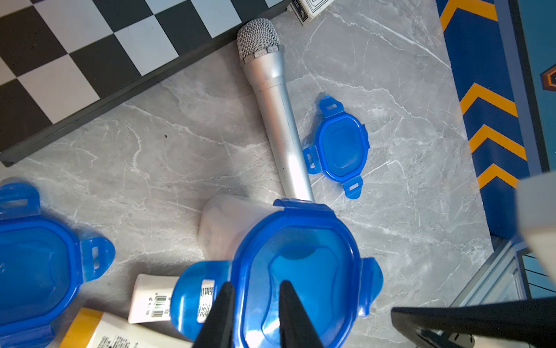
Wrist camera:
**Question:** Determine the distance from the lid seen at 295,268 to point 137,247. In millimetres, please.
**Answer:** 171 mm

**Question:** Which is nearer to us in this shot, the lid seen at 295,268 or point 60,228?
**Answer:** the lid seen at 295,268

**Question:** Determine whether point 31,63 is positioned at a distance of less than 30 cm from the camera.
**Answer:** yes

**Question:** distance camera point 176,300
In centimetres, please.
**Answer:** 11.2 cm

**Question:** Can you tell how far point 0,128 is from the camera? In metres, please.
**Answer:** 0.138 m

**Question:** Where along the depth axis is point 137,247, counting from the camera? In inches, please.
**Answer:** 8.4 in

